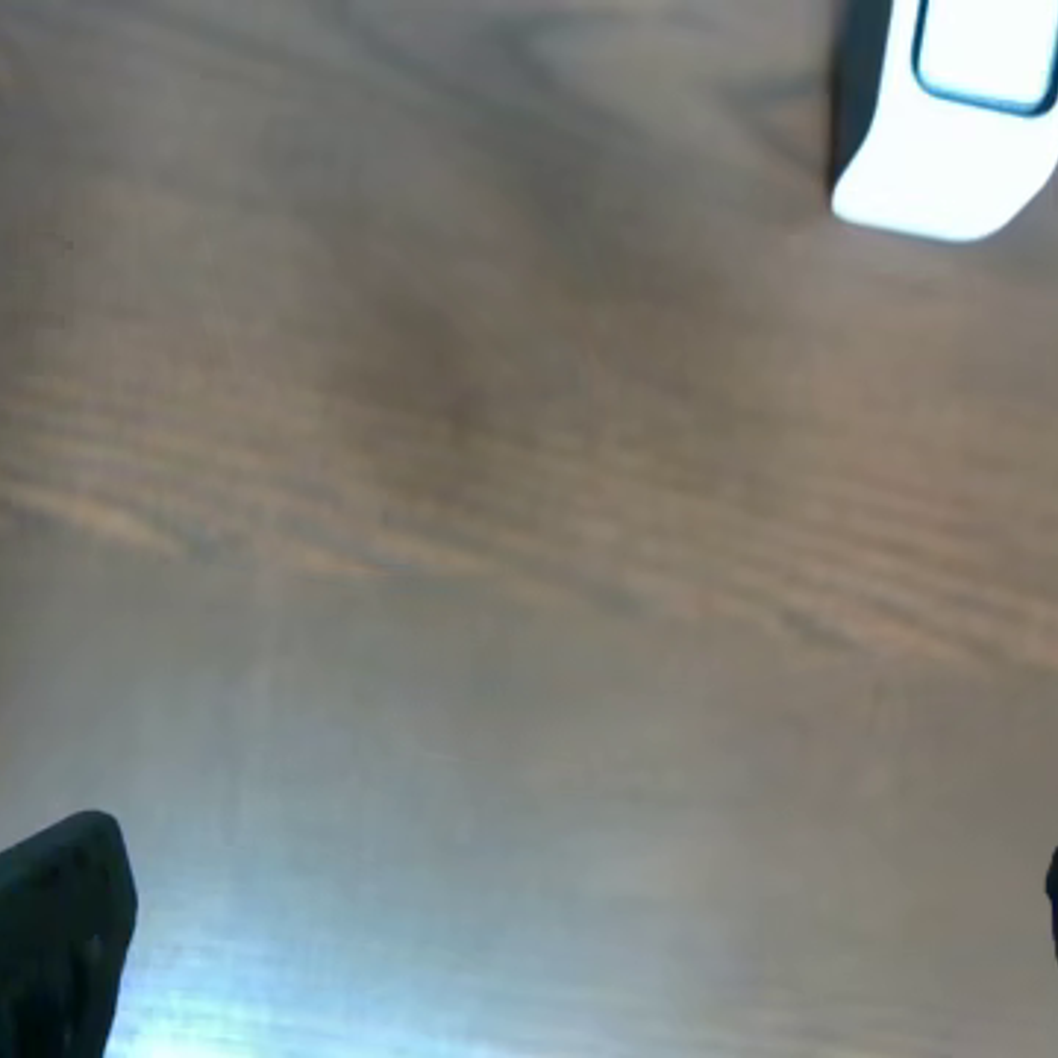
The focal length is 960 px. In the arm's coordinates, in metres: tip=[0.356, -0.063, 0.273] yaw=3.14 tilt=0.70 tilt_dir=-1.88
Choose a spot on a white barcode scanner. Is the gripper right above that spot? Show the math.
White barcode scanner: at (959, 69)
Going straight down, the gripper lands at: (400, 764)
Gap right in the picture ≈ 0.212 m
Gap up in the picture ≈ 0.284 m
Picture right, in the arm's axes = (cos(yaw), sin(yaw)) = (cos(3.14), sin(3.14)) = (-1.000, 0.002)
Picture up, in the arm's axes = (-sin(yaw), cos(yaw)) = (-0.002, -1.000)
Move = gap right · picture right + gap up · picture up = 0.212 · (-1.000, 0.002) + 0.284 · (-0.002, -1.000) = (-0.213, -0.284) m
Target = tip + move = (0.356, -0.063) + (-0.213, -0.284) = (0.143, -0.347) m
Length of the move = √((-0.213)² + (-0.284)²) = 0.355 m
Lined up (within 0.02 m)? 0.355 ≥ 0.02, so no
